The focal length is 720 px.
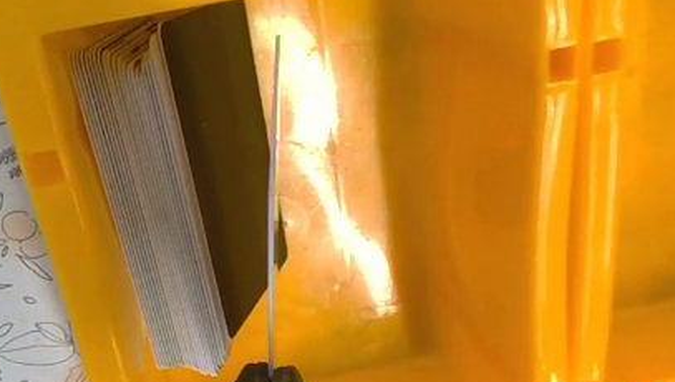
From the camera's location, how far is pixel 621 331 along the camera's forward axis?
275mm

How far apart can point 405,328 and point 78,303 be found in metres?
0.14

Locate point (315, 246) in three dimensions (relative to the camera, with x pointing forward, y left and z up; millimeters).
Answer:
(246, 8, -20)

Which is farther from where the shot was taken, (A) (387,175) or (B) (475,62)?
(A) (387,175)

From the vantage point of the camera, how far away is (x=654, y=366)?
0.26 meters

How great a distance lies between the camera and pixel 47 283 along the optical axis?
22.7 centimetres

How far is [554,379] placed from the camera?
189 millimetres

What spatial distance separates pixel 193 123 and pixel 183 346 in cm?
5.8

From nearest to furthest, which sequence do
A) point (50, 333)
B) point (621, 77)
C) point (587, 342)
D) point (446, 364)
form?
point (621, 77), point (587, 342), point (50, 333), point (446, 364)

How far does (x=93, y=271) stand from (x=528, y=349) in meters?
0.11

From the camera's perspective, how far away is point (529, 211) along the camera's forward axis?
0.572 feet

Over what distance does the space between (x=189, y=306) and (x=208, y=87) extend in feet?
0.18

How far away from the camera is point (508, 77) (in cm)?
17.3

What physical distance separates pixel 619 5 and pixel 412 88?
0.257ft

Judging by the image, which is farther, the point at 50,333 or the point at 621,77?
the point at 50,333

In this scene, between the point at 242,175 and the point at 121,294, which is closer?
the point at 121,294

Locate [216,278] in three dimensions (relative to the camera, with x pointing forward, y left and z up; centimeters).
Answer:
(18.9, 3.3, -2.4)

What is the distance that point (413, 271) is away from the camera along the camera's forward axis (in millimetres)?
257

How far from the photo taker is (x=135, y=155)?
16.8 cm

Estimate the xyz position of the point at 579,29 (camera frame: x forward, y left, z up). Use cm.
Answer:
(16.0, -5.1, 3.4)

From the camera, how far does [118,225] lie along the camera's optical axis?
6.70 inches

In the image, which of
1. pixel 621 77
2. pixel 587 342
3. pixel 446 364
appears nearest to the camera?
pixel 621 77

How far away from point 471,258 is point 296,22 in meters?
0.09
